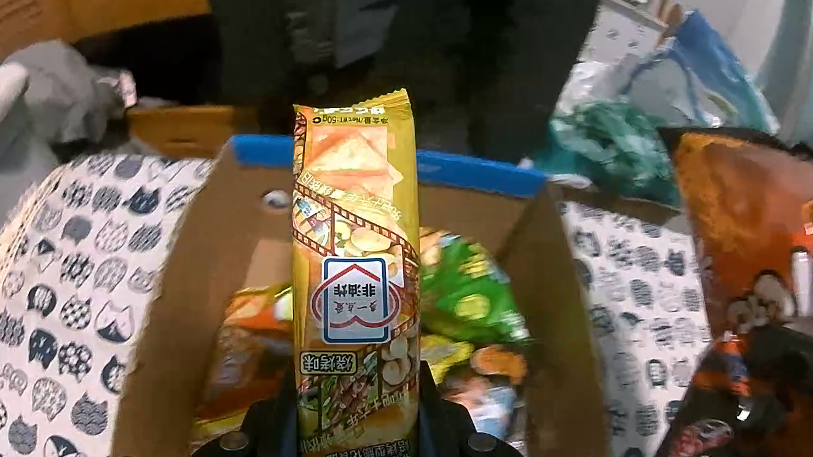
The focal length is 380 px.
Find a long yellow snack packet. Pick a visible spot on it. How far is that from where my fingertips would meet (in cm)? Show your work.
Where the fingertips would meet: at (353, 371), depth ≈ 13.1 cm
Long yellow snack packet: at (357, 252), depth ≈ 10.4 cm
Ahead = object depth - fingertip depth = 10.4 - 13.1 = -2.7 cm
Right of the fingertips ≈ 0.1 cm
Down from the fingertips ≈ -4.1 cm
Distance = √(ahead² + right² + down²) = √((-2.7)² + 0.1² + (-4.1)²) = 4.9 cm
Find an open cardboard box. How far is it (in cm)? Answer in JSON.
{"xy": [184, 301], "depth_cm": 20.1}
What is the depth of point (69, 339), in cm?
27.0
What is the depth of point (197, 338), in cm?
21.7
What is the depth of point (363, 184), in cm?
11.0
